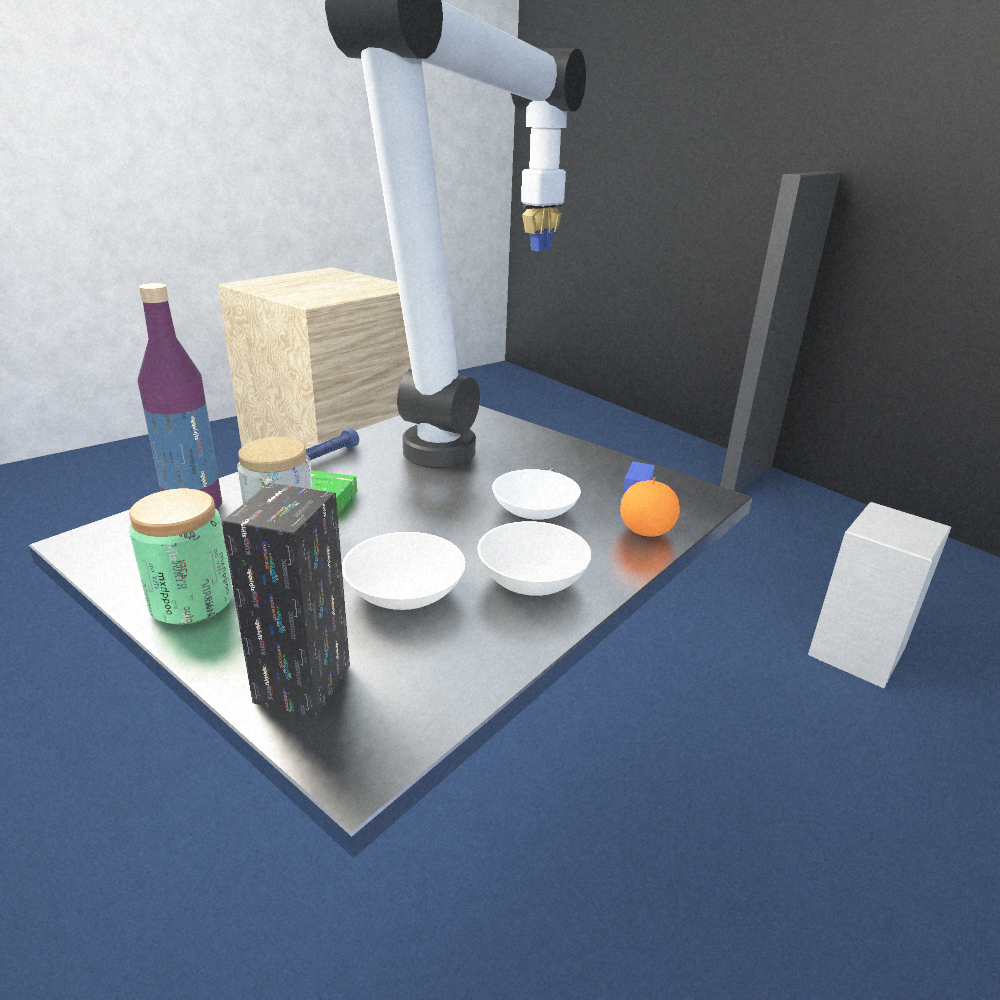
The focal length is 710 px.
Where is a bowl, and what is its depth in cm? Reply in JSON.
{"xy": [403, 569], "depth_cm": 87.1}
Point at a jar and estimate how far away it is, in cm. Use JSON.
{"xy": [180, 555], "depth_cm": 72.7}
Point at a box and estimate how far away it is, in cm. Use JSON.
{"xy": [289, 595], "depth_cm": 59.7}
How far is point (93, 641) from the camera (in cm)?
200.9
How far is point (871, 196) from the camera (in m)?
2.59
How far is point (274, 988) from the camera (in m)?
1.23
